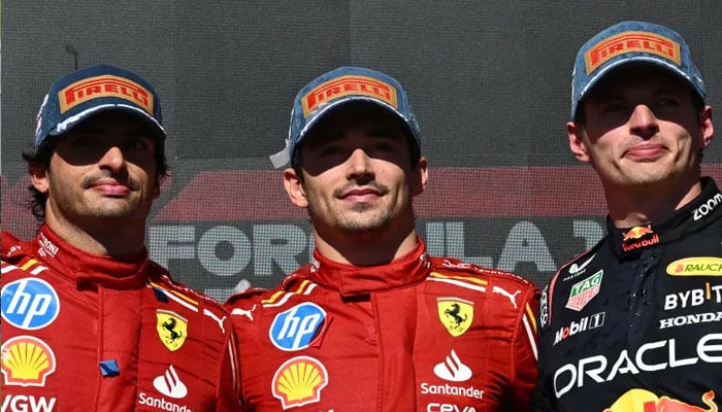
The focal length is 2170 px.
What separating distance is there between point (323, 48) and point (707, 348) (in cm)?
336

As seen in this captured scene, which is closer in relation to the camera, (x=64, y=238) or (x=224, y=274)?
(x=64, y=238)

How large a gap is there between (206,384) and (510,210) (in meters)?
2.57

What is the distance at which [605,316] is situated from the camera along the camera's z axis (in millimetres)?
5062

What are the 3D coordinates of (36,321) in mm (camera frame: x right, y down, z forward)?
(-780, 279, 5227)

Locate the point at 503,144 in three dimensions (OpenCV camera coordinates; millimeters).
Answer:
(514, -221, 7824)

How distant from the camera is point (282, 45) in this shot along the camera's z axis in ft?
25.7

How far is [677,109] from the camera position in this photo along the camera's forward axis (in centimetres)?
527

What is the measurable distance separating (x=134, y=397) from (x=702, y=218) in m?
1.41

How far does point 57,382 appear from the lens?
509cm

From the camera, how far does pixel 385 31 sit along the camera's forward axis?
784cm

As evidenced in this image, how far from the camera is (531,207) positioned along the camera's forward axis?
7.79 m

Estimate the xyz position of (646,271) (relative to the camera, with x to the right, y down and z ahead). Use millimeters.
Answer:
(662, 152, 5051)

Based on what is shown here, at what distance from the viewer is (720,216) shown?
5.11 meters

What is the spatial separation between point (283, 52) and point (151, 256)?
0.88 meters

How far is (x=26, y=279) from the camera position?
5.37 metres

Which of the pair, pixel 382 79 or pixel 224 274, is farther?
pixel 224 274

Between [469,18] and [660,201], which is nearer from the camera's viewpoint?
[660,201]

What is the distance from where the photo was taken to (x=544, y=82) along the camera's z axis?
7.85 meters

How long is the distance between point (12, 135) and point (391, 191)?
98.9 inches

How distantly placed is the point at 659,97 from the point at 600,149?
7.7 inches
